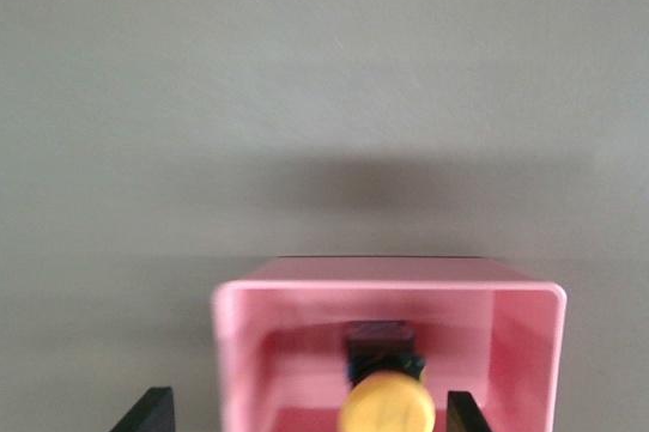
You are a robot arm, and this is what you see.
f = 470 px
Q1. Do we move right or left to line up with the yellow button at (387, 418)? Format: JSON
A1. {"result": "right"}

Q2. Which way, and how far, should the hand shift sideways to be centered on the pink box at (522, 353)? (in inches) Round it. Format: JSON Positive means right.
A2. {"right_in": 4}

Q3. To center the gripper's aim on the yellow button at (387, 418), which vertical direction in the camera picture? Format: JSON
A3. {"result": "down"}

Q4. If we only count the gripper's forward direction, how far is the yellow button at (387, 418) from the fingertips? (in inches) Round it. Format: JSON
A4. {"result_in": 1}

